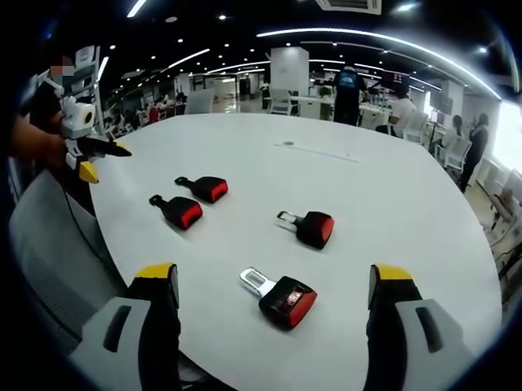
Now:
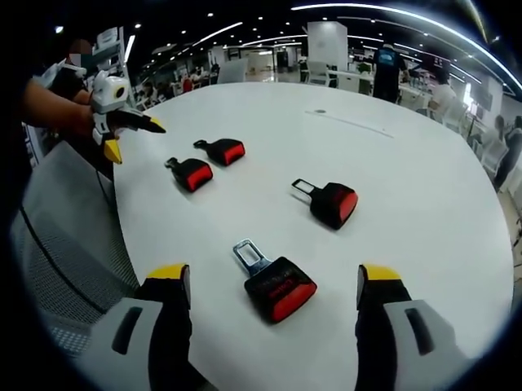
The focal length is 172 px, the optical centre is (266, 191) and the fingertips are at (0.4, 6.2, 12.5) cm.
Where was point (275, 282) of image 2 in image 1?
[285, 296]
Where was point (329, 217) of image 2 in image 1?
[313, 240]
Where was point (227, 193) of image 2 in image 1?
[218, 228]
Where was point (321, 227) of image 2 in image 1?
[308, 249]
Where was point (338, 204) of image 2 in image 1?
[320, 228]
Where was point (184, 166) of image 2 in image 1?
[173, 204]
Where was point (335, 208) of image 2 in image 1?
[318, 232]
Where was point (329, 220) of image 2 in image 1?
[314, 242]
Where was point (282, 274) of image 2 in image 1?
[288, 290]
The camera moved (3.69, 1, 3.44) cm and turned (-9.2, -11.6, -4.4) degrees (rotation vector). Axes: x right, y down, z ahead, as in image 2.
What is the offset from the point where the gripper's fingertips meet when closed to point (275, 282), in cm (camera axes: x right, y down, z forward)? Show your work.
In image 1: (285, 296)
Lens distortion: large, but it mostly cancels out here
Corrected for the turn = (285, 296) rotated by (9.2, 11.6, 4.4) degrees = (312, 267)
Shift in x = 312 − 275 = 37 px
Pixels from centre = 312 − 266 = 46 px
Depth = (focal length × move right − pixels from centre × move ahead) ÷ shift = (172 × 3.69 − 46 × 3.44) ÷ 37 = (634.68 − 158.24) ÷ 37 = 476.44 ÷ 37 = 12.9 cm
Right of the camera ≈ 0.8 cm
Down from the camera ≈ 7.6 cm
Offset = (right, down, depth) − fingertips = (0.8, 7.6, 12.9) − (0.4, 6.2, 12.5) = (0.4, 1.4, 0.4) cm
Between the fingers? maybe
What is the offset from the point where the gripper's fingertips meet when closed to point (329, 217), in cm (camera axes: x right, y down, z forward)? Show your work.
In image 1: (313, 240)
Lens distortion: small
Corrected for the turn = (313, 240) rotated by (9.2, 11.6, 4.4) degrees = (348, 219)
Shift in x = 348 − 329 = 19 px
Pixels from centre = 348 − 266 = 82 px
Depth = (focal length × move right − pixels from centre × move ahead) ÷ shift = (172 × 3.69 − 82 × 3.44) ÷ 19 = (634.68 − 282.08) ÷ 19 = 352.6 ÷ 19 = 18.6 cm
Right of the camera ≈ 7.1 cm
Down from the camera ≈ 2.9 cm
Offset = (right, down, depth) − fingertips = (7.1, 2.9, 18.6) − (0.4, 6.2, 12.5) = (6.7, -3.3, 6.1) cm
Between the fingers? no
